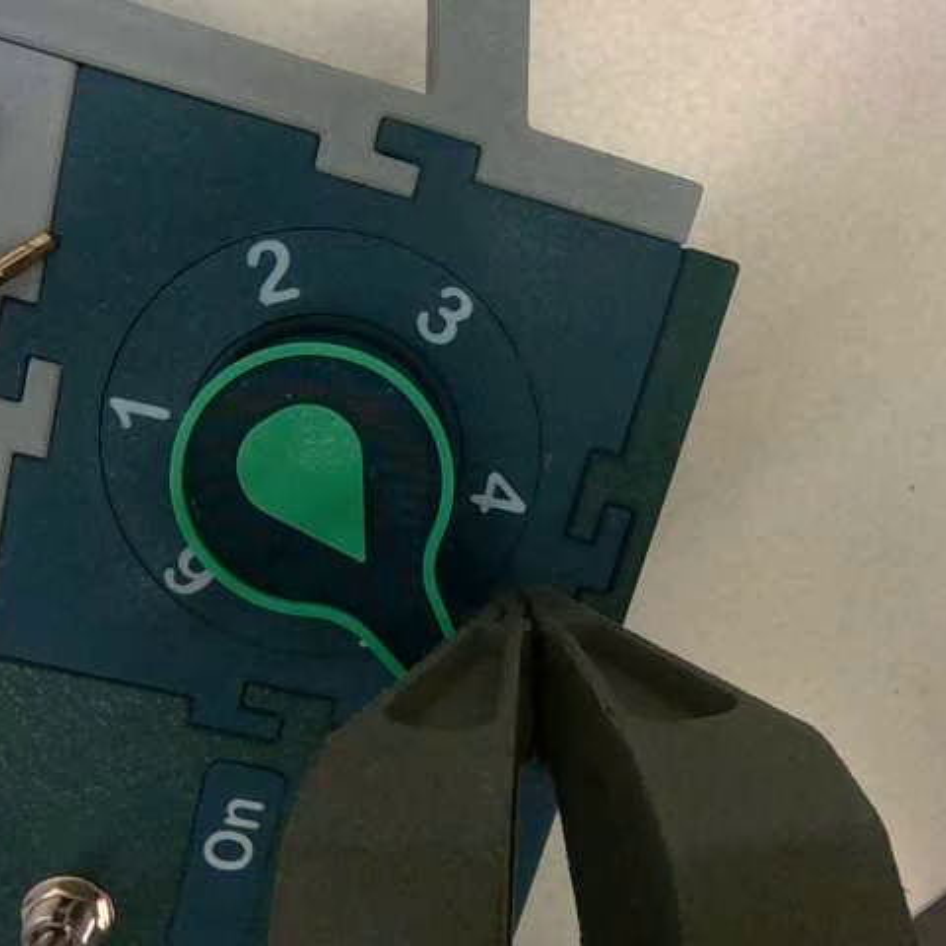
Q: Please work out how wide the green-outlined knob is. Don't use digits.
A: four centimetres
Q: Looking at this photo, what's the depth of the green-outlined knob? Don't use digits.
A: thirteen centimetres
